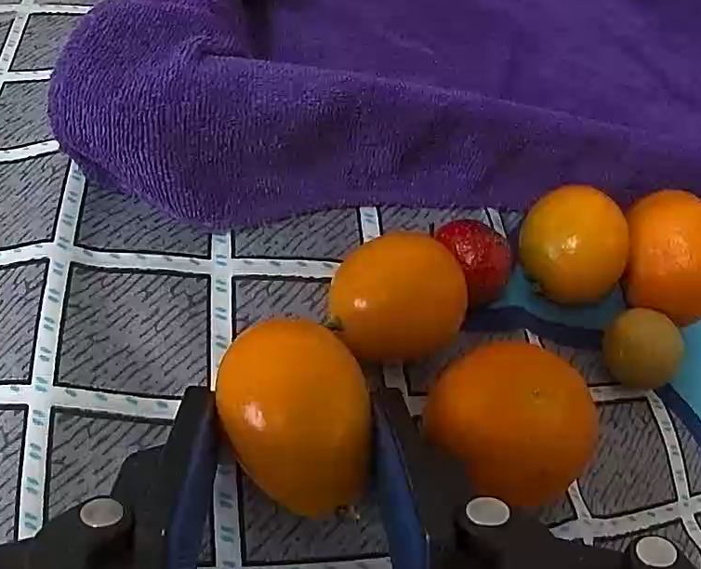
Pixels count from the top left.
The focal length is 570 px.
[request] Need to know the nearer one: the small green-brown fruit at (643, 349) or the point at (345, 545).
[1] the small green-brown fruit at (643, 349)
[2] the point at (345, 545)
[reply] [2] the point at (345, 545)
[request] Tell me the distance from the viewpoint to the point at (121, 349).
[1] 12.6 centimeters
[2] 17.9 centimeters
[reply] [1] 12.6 centimeters
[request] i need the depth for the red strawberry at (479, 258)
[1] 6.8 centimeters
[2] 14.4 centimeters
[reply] [2] 14.4 centimeters
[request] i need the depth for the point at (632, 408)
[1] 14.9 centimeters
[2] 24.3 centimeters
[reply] [1] 14.9 centimeters
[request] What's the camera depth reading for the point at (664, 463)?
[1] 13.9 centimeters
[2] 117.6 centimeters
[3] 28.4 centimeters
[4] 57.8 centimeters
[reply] [1] 13.9 centimeters
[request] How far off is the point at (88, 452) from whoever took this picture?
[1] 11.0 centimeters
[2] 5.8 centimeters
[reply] [1] 11.0 centimeters
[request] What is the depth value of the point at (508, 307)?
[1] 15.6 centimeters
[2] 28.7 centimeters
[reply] [1] 15.6 centimeters
